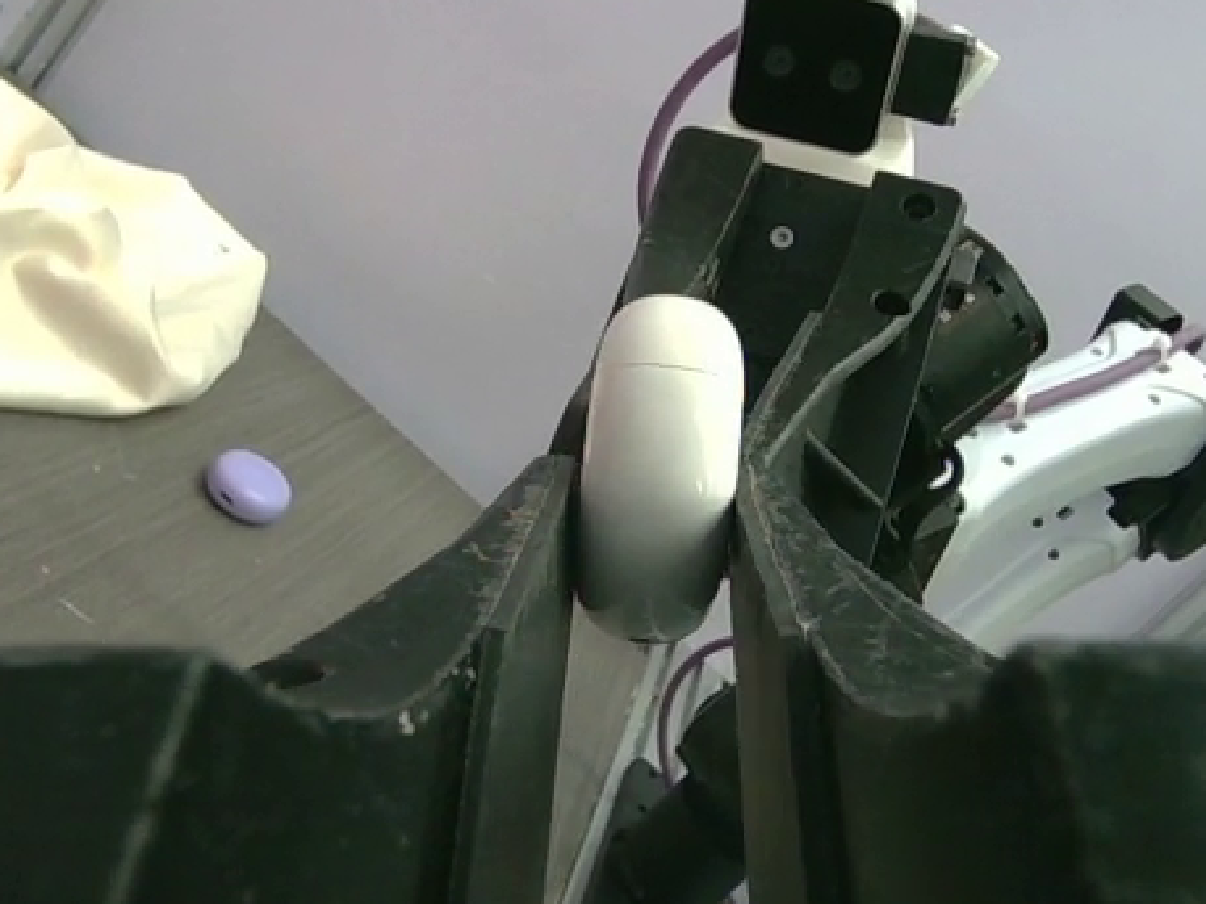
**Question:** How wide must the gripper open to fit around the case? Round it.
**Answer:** 2 centimeters

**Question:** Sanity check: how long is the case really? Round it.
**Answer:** 5 centimeters

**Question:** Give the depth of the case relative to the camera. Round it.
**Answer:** 12 centimeters

